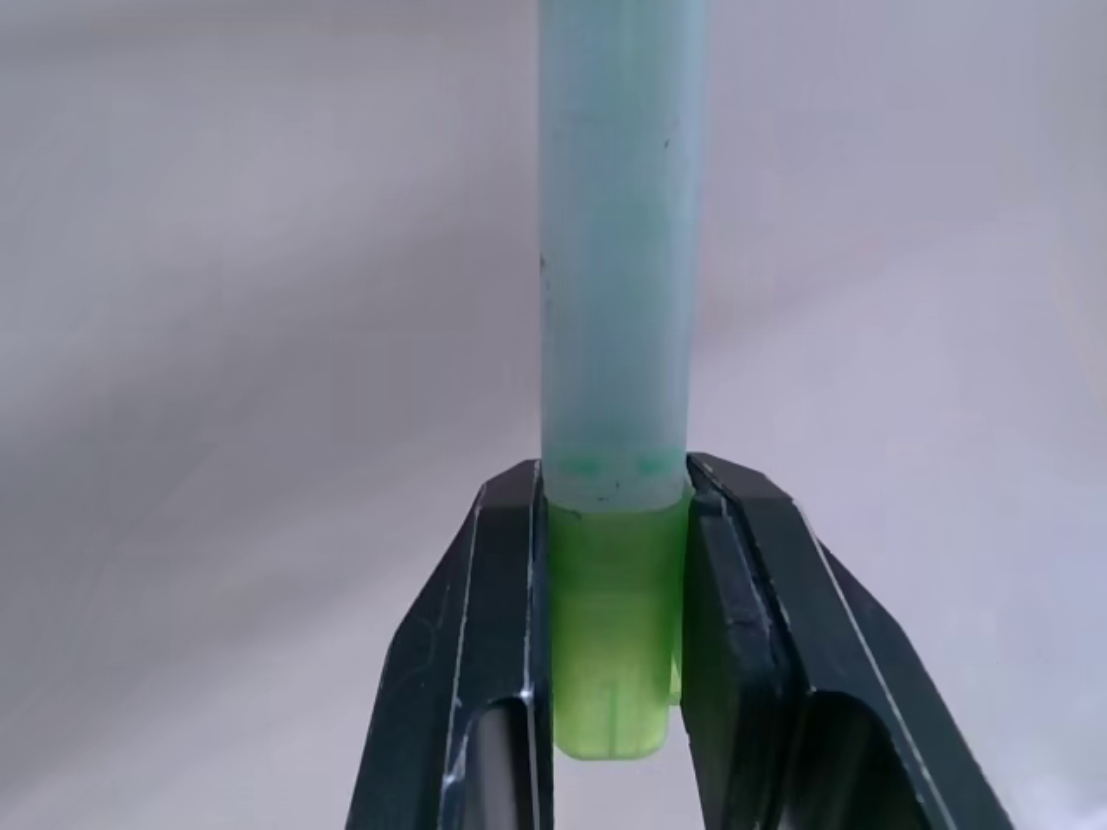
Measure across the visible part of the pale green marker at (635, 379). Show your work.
True span ≈ 1.6 cm
Endpoints: (543, 379), (687, 379)
Apparent span = 687 - 543 = 144 px
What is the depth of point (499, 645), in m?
0.061
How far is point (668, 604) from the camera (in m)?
0.081
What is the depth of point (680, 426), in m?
0.078
